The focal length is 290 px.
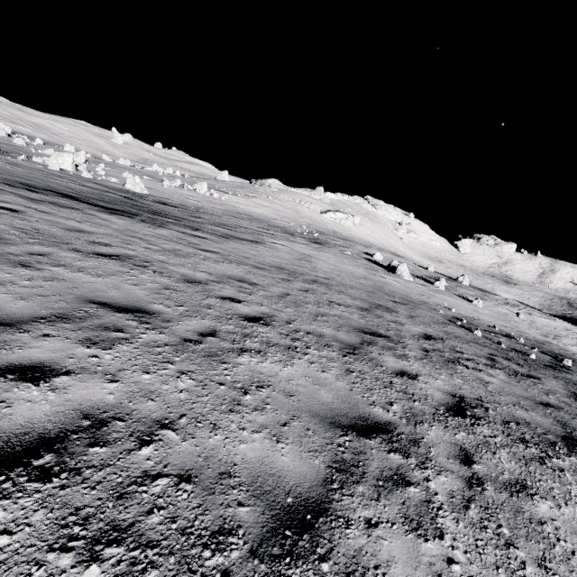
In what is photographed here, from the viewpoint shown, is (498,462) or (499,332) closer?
(498,462)

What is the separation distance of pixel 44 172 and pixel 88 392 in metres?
21.6

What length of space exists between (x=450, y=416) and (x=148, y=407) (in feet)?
15.0

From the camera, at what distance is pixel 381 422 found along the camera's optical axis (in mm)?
4008

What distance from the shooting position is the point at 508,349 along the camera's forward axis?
11531 millimetres

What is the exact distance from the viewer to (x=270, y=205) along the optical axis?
50.4 metres

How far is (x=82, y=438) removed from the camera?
246 centimetres

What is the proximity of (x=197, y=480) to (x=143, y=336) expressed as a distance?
2385 mm

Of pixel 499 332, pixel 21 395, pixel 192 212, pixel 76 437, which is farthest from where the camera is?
pixel 192 212

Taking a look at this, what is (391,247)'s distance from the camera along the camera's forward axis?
70188 millimetres

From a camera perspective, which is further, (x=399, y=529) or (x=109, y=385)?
(x=109, y=385)

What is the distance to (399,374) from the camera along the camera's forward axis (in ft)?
18.6

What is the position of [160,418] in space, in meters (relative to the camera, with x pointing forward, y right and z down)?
(2.91, -1.29, 1.31)

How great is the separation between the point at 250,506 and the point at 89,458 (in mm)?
1352

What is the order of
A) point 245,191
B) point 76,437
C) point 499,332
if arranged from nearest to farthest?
point 76,437 < point 499,332 < point 245,191

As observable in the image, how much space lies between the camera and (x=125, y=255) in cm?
751

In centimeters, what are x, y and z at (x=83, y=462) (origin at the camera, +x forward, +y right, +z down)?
(228, -162, 138)

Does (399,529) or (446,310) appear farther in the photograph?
(446,310)

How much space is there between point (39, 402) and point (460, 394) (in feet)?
21.3

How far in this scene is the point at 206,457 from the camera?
2.65 m

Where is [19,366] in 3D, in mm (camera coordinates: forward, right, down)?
(2975, -2775, 804)

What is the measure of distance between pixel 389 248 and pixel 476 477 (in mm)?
66531

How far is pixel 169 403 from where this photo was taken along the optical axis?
123 inches
